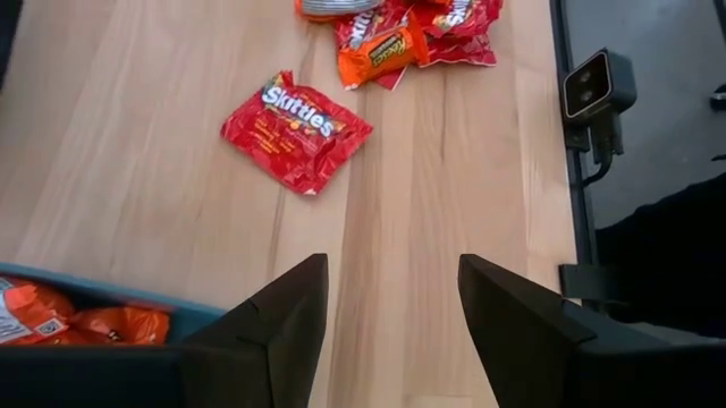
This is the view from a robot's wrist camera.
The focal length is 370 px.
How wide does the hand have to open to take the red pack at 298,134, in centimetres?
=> 8.1
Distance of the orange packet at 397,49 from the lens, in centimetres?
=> 28.6
